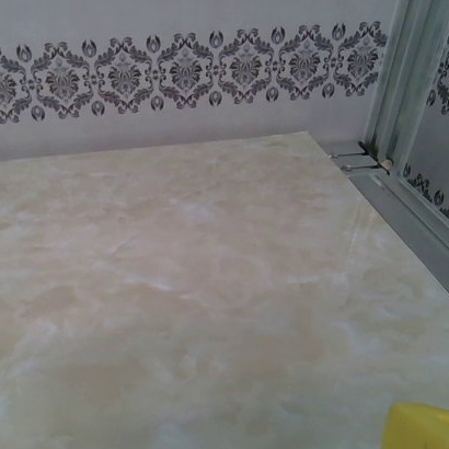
| the metal rail located at <446, 246> horizontal side vs hand | right |
| horizontal and vertical gripper correction for the aluminium post located at <407, 71> (metres; positive means right and down) | (+0.220, -0.059) |
| TCP to the aluminium post located at <407, 71> along tool axis (metres) | 0.365 |
